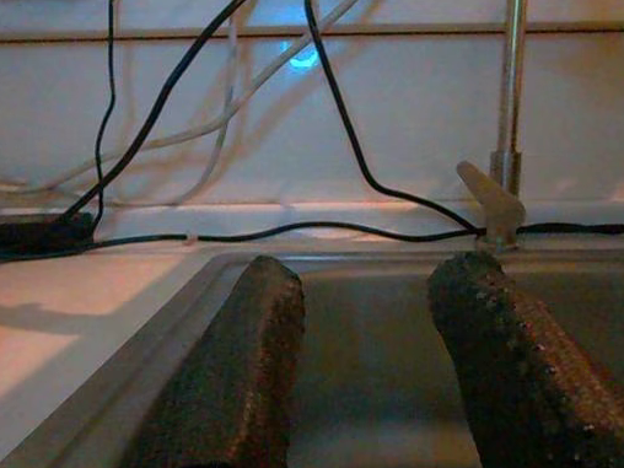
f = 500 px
(1) Distance between the spot at 102,35 and the spot at 592,35 please
Give it in m.
Solution: 0.452 m
(2) Distance between the spot at 483,170 and the spot at 32,78 please
Give it in m.
Solution: 0.442 m
(3) Distance between the spot at 17,304 and the spot at 409,0 please
Give it in m.
Solution: 0.393 m
(4) Compute the depth of the spot at 409,0 in camera coordinates. Give it in m.
Solution: 0.428 m
